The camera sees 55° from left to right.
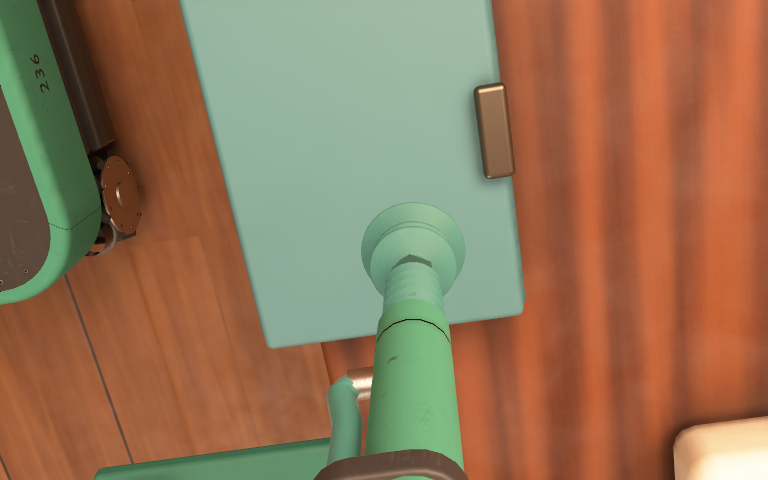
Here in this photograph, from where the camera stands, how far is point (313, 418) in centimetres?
129.0

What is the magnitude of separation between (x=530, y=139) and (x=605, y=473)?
0.710 feet

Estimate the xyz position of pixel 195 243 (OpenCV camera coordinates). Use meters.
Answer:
(-0.305, 0.006, 1.183)

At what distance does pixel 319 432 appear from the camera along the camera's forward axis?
51.17 inches

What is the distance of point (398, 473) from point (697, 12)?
320 millimetres

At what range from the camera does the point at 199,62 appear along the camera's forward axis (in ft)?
1.09

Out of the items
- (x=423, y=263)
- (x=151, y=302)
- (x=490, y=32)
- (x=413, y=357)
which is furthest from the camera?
(x=151, y=302)

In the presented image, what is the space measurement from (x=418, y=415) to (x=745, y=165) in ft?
1.04

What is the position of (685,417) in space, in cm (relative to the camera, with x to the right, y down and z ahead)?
(17.9, 10.5, 43.4)

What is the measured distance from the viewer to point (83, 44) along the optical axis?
1.03m

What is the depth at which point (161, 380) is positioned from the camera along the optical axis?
127.4cm

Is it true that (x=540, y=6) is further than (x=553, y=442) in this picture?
No

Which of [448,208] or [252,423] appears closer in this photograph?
[448,208]

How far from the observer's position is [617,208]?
391mm

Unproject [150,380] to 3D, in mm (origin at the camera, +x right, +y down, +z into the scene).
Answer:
(-408, 245, 1275)

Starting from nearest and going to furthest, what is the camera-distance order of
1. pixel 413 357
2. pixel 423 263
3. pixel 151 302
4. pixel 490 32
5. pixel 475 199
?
pixel 413 357 < pixel 423 263 < pixel 490 32 < pixel 475 199 < pixel 151 302

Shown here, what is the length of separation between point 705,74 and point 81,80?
0.86 m

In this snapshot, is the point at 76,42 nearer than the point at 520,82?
No

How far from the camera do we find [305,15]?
1.066ft

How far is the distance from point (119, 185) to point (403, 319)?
3.264ft

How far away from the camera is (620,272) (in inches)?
15.90

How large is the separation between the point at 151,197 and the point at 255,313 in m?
0.25

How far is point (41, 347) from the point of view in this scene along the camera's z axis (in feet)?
4.13
